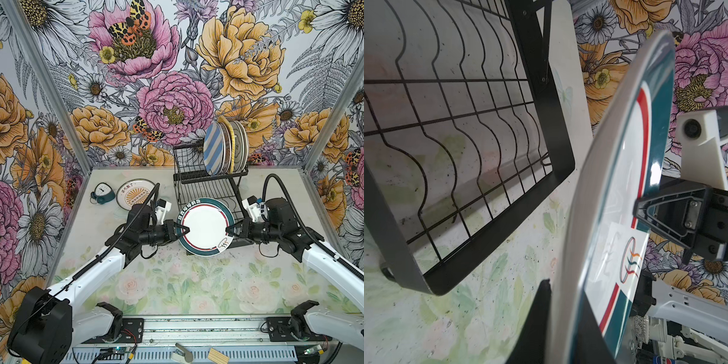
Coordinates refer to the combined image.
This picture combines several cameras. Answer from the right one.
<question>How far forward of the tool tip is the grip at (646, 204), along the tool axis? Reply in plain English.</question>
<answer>The forward offset of the grip at (646, 204) from the gripper's fingertips along the gripper's pointing direction is 10.3 cm.</answer>
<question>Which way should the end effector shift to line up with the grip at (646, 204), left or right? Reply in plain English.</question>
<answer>To bring the tool in line with the grip at (646, 204), nudge it right.</answer>
